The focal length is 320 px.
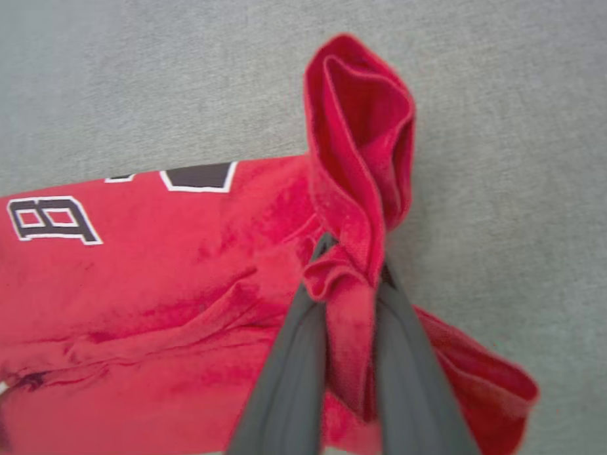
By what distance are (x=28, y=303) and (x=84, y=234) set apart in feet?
0.163

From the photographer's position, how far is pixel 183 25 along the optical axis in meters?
0.216

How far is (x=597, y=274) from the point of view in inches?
4.69

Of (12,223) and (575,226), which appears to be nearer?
(575,226)

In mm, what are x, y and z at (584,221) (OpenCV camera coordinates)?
(121, -2, 123)

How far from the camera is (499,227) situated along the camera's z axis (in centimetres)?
13.3

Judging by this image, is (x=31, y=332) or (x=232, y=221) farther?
(x=31, y=332)

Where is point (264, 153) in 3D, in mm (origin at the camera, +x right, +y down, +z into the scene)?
(-20, -39, 172)

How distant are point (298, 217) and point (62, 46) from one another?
24.4 centimetres

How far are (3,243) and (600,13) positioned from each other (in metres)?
0.357

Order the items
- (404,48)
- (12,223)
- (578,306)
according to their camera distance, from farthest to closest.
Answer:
(12,223), (404,48), (578,306)

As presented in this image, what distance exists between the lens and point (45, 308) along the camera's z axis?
0.618 ft

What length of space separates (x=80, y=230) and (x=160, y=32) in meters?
0.138

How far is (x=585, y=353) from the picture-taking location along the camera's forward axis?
117 mm

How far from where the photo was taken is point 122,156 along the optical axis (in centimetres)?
20.1

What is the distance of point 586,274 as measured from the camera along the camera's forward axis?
12.0cm

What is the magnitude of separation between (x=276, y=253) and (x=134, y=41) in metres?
0.186

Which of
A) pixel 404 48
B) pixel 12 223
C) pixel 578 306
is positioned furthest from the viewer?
pixel 12 223

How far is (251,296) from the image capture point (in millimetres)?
151

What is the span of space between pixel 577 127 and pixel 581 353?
0.329 feet

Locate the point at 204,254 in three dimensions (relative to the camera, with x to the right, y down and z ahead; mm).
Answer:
(-48, 13, 166)

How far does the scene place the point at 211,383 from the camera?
153 mm

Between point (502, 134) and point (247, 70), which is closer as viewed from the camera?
point (502, 134)
